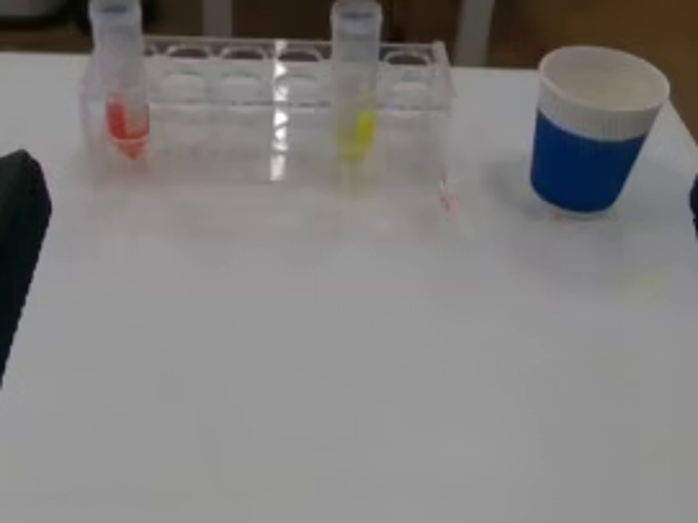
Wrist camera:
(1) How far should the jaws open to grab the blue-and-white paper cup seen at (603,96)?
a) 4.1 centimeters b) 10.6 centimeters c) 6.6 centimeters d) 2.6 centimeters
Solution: c) 6.6 centimeters
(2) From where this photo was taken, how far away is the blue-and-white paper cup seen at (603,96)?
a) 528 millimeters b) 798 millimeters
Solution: a) 528 millimeters
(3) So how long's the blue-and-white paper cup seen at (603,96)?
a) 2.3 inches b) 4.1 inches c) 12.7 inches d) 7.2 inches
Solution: b) 4.1 inches
